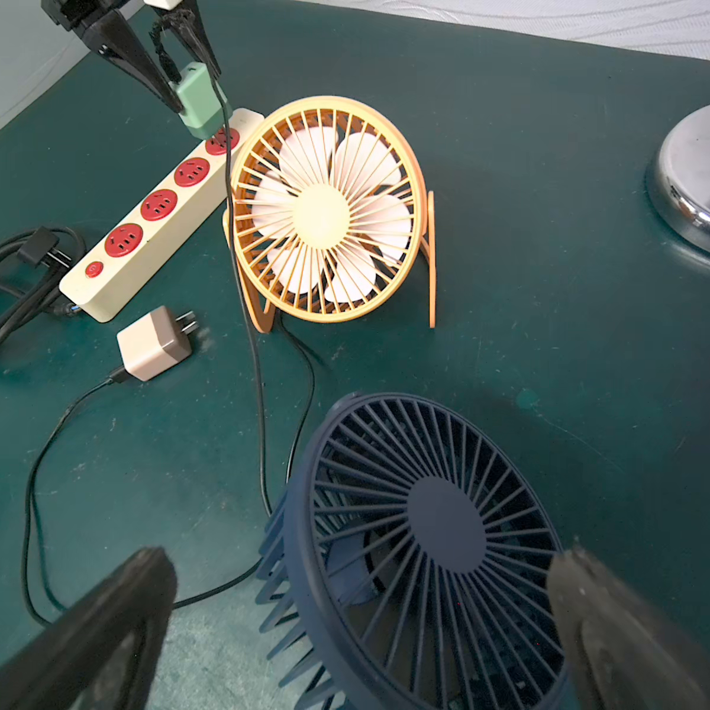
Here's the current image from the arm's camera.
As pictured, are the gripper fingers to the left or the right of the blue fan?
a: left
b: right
a
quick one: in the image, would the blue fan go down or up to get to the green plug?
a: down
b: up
b
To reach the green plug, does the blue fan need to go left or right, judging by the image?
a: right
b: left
b
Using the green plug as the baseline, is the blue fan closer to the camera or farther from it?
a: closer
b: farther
a
